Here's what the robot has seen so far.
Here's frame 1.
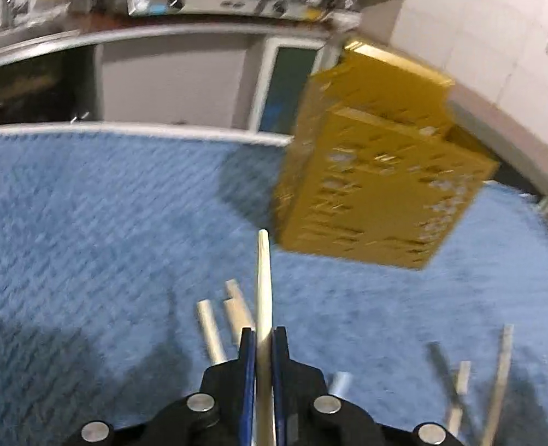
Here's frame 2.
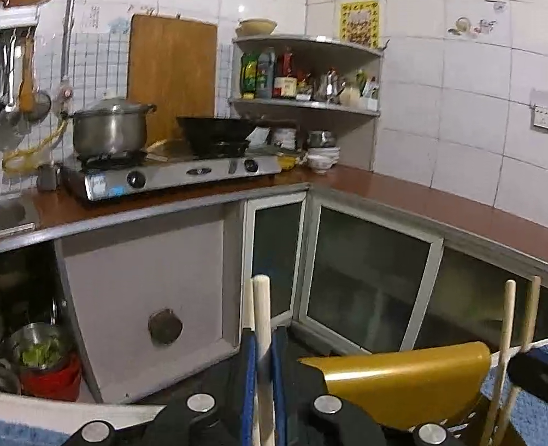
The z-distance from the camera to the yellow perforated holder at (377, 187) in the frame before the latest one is 236mm.
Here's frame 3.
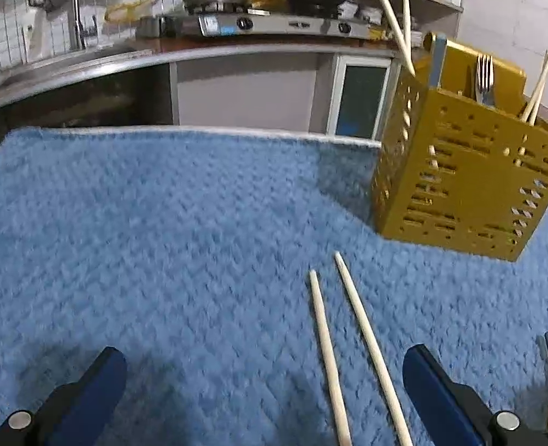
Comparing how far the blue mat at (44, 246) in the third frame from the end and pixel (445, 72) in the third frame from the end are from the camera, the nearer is the blue mat at (44, 246) in the third frame from the end.
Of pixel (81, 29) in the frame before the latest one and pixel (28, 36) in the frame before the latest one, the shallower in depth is pixel (28, 36) in the frame before the latest one.
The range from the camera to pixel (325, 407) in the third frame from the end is 73mm.
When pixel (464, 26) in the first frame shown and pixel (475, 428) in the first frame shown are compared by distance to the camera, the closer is pixel (475, 428) in the first frame shown.
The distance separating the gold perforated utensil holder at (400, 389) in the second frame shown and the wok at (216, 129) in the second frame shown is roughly 1131mm.
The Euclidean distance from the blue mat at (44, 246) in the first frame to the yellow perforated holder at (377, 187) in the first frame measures 256mm.
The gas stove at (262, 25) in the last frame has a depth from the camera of 937mm.
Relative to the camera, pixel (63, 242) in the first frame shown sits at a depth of 225mm.
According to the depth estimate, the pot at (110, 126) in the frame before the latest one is 864mm from the camera.
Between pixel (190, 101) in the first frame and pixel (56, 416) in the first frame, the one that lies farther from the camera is pixel (190, 101) in the first frame.
